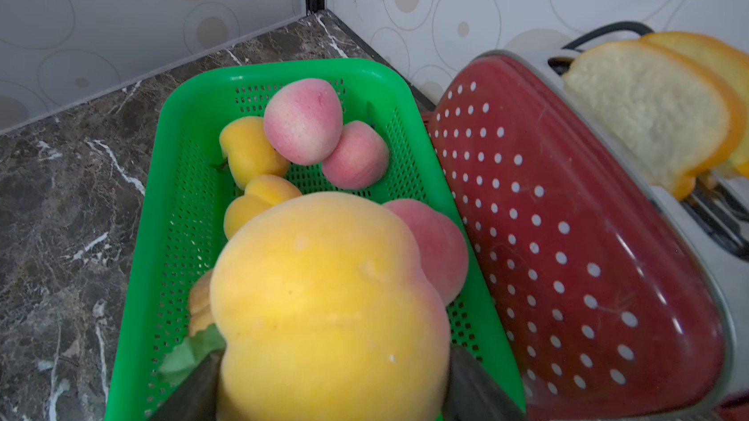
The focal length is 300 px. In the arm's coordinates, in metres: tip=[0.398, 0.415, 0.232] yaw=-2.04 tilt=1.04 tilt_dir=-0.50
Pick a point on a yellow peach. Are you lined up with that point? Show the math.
Yellow peach: pixel (327, 320)
Spot straight below the gripper: (338, 362)
Offset right in the picture ≈ -0.004 m
Offset up in the picture ≈ 0.006 m
Picture right, in the arm's axes = (cos(yaw), sin(yaw)) = (cos(-2.04), sin(-2.04)) = (-0.452, -0.892)
Picture up, in the arm's axes = (-sin(yaw), cos(yaw)) = (0.892, -0.452)
Move = offset right * picture right + offset up * picture up = -0.004 * (-0.452, -0.892) + 0.006 * (0.892, -0.452) = (0.007, 0.001) m
Target = tip + move = (0.398, 0.415) + (0.007, 0.001) = (0.405, 0.416) m
Distance to move = sqrt(0.007^2 + 0.001^2) = 0.007 m
Lined up (within 0.02 m)? 0.007 < 0.02, so yes
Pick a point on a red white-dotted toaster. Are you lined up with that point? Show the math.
Red white-dotted toaster: pixel (558, 251)
Spot straight below the gripper: (338, 362)
Offset right in the picture ≈ 0.132 m
Offset up in the picture ≈ 0.060 m
Picture right, in the arm's axes = (cos(yaw), sin(yaw)) = (cos(-2.04), sin(-2.04)) = (-0.452, -0.892)
Picture up, in the arm's axes = (-sin(yaw), cos(yaw)) = (0.892, -0.452)
Move = offset right * picture right + offset up * picture up = 0.132 * (-0.452, -0.892) + 0.060 * (0.892, -0.452) = (-0.006, -0.145) m
Target = tip + move = (0.398, 0.415) + (-0.006, -0.145) = (0.392, 0.270) m
Distance to move = sqrt((-0.006)^2 + (-0.145)^2) = 0.145 m
Lined up (within 0.02 m)? 0.145 >= 0.02, so no
